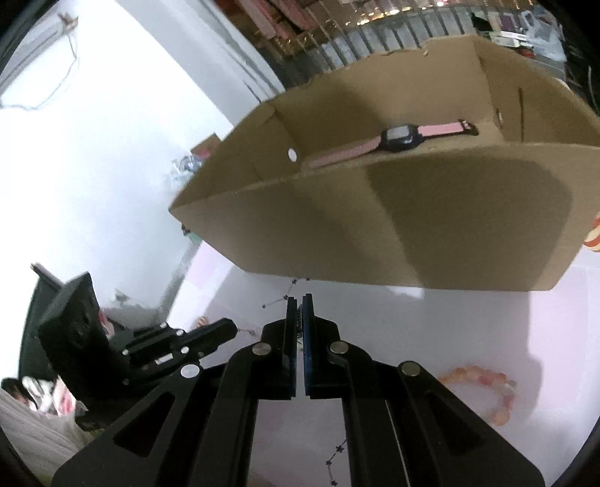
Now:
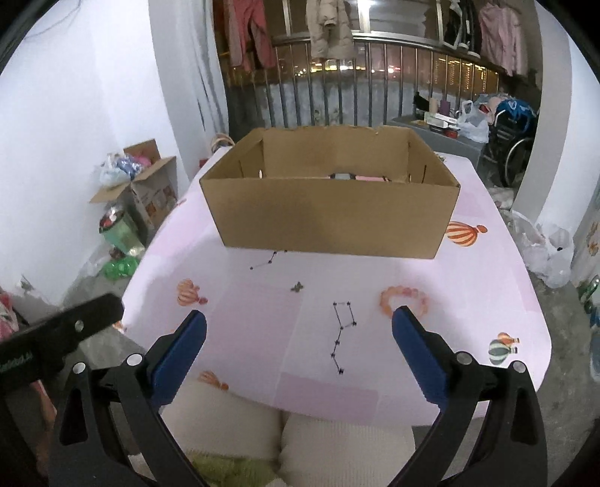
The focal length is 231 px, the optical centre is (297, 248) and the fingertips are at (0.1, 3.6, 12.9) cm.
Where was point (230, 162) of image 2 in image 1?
[228, 156]
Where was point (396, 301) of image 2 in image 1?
[463, 395]
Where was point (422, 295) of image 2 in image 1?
[509, 389]
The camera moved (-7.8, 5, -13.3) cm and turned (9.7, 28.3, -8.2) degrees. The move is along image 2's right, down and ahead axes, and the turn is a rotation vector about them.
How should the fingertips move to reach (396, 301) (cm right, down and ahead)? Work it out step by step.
Match in image 1: (463, 395)
Lens distortion: too large to triangulate
Depth by eye ≈ 23.3 cm
Right of the camera ≈ 10.9 cm
Down from the camera ≈ 5.8 cm
From the fingertips = (right, down, depth) - fingertips = (10.9, 5.8, 23.3) - (0.1, 3.6, 12.9) = (10.8, 2.2, 10.4) cm
Is that point where the fingertips would close? no
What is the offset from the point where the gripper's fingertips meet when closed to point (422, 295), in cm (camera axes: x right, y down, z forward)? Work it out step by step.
Match in image 1: (509, 389)
Lens distortion: too large to triangulate
Depth by eye ≈ 23.3 cm
Right of the camera ≈ 14.3 cm
Down from the camera ≈ 5.4 cm
From the fingertips = (right, down, depth) - fingertips = (14.3, 5.4, 23.3) - (0.1, 3.6, 12.9) = (14.2, 1.8, 10.4) cm
Is that point where the fingertips would close? no
